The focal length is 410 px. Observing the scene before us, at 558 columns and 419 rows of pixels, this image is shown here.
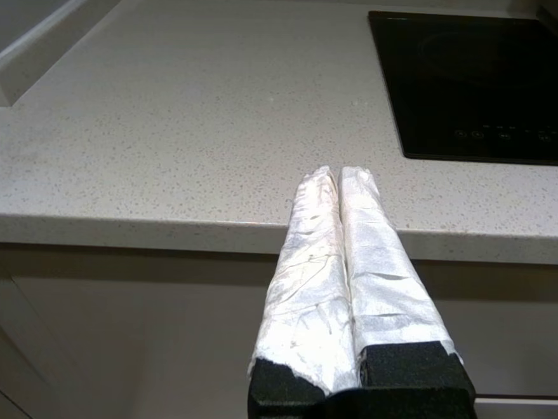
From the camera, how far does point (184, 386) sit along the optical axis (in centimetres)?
66.3

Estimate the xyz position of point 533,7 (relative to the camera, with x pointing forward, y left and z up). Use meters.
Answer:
(0.768, -0.494, 0.391)

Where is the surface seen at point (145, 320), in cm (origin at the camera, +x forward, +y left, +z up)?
(53.0, 16.9, -14.1)

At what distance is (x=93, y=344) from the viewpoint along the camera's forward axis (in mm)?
587

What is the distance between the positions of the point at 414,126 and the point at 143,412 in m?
0.677

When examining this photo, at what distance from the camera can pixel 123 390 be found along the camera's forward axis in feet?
2.270

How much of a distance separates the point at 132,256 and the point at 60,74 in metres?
0.300

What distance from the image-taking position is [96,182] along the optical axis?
41.0cm

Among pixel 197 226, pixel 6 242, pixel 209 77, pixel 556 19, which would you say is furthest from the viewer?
pixel 556 19

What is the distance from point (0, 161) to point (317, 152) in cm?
32.9

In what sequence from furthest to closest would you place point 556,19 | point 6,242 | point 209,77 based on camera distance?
point 556,19
point 209,77
point 6,242

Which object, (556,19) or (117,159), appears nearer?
(117,159)

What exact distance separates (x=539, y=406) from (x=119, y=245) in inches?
27.22

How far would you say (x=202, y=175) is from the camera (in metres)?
0.416

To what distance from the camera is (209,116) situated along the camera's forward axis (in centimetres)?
49.6

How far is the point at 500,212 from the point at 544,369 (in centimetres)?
35.1

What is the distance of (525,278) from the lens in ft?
1.446

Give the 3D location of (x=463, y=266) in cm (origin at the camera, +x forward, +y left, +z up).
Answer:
(43.2, -19.8, -6.1)

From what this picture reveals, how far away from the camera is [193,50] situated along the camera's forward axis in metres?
0.632

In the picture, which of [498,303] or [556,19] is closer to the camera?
[498,303]

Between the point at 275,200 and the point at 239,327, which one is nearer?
the point at 275,200

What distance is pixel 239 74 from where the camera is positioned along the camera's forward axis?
57.8cm

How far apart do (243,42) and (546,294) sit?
55.1 cm
